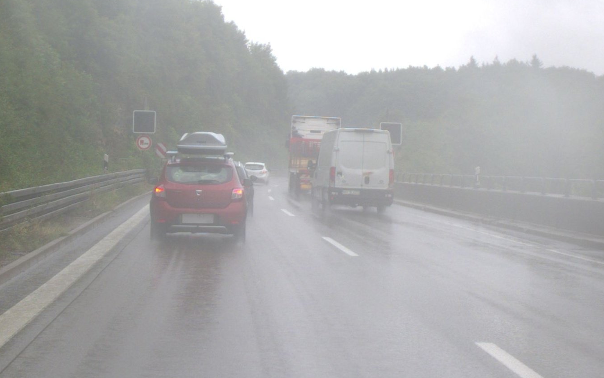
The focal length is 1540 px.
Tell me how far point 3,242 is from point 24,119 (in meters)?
15.7

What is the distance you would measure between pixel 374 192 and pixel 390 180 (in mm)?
616

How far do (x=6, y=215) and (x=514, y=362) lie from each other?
10.8m

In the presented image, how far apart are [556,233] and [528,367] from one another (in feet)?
72.0

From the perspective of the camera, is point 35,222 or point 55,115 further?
point 55,115

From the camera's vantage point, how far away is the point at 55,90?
42475 mm

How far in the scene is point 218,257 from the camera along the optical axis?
86.2 ft

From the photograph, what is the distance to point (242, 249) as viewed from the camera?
2624cm

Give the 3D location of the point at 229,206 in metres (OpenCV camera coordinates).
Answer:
(-1.24, 0.30, 26.25)

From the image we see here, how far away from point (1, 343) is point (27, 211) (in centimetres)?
1240

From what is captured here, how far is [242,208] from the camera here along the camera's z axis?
2628 cm

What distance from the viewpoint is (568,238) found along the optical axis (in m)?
32.2

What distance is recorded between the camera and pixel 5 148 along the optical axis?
1336 inches

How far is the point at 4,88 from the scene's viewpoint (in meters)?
36.9

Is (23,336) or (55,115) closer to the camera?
(23,336)

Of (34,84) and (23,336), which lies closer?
(23,336)

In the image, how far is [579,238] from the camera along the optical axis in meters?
31.2

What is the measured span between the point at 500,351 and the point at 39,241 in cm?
1003

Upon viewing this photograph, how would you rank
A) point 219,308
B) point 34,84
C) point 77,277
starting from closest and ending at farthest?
point 77,277 < point 219,308 < point 34,84

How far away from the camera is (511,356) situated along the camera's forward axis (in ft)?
40.4

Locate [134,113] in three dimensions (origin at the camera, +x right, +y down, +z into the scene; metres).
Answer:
(-8.14, -3.63, 74.44)

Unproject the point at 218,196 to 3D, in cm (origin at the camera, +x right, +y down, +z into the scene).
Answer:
(-142, 12, 2618)

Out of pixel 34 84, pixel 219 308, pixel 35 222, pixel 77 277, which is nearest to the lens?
pixel 77 277
